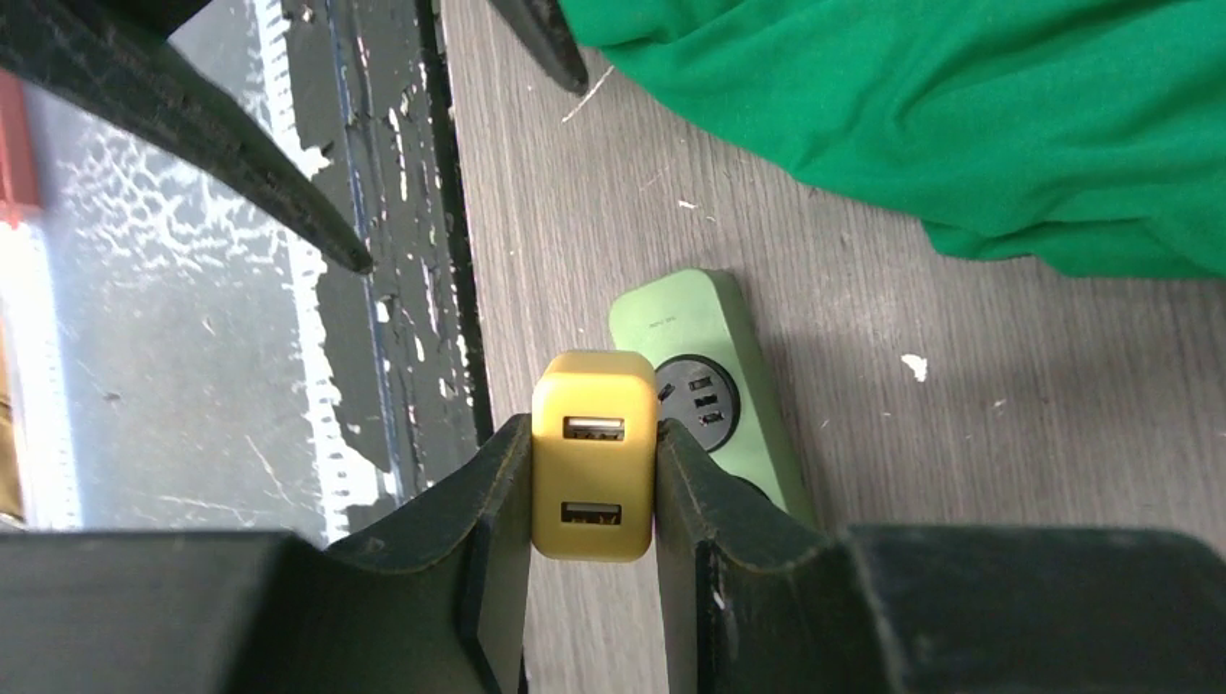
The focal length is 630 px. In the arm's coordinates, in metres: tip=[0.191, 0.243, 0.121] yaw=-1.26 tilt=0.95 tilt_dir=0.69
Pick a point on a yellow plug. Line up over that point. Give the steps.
Yellow plug: at (593, 396)
Going straight down, the gripper lands at: (701, 401)
Offset right in the picture ≈ 0.012 m, ignoring height (the point only appears left of the landing spot because of the viewpoint)
Offset up in the picture ≈ 0.011 m
Picture right, in the arm's axes = (cos(yaw), sin(yaw)) = (cos(-1.26), sin(-1.26)) = (0.306, -0.952)
Picture up, in the arm's axes = (-sin(yaw), cos(yaw)) = (0.952, 0.306)
Move = offset right × picture right + offset up × picture up = 0.012 × (0.306, -0.952) + 0.011 × (0.952, 0.306) = (0.014, -0.008) m
Goal = tip + move = (0.191, 0.243) + (0.014, -0.008) = (0.205, 0.235) m
Length of the move = √(0.014² + (-0.008)²) = 0.016 m
Lined up before moving (within 0.02 m)? 0.016 < 0.02, so yes
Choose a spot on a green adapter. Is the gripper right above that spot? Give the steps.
Green adapter: at (678, 318)
Going straight down, the gripper lands at: (701, 401)
Offset right in the picture ≈ -0.009 m
Offset up in the picture ≈ 0.030 m
Picture right, in the arm's axes = (cos(yaw), sin(yaw)) = (cos(-1.26), sin(-1.26)) = (0.306, -0.952)
Picture up, in the arm's axes = (-sin(yaw), cos(yaw)) = (0.952, 0.306)
Move = offset right × picture right + offset up × picture up = -0.009 × (0.306, -0.952) + 0.030 × (0.952, 0.306) = (0.026, 0.018) m
Goal = tip + move = (0.191, 0.243) + (0.026, 0.018) = (0.217, 0.261) m
Length of the move = √(0.026² + 0.018²) = 0.032 m
Lined up (within 0.02 m)? 0.032 ≥ 0.02, so no
